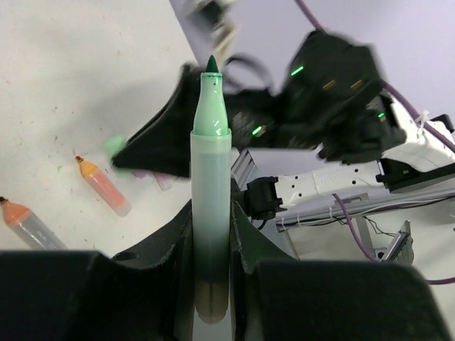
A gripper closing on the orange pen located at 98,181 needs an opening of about 0.023 metres.
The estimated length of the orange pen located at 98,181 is 0.107 metres.
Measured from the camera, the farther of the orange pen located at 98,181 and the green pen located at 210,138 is the orange pen.
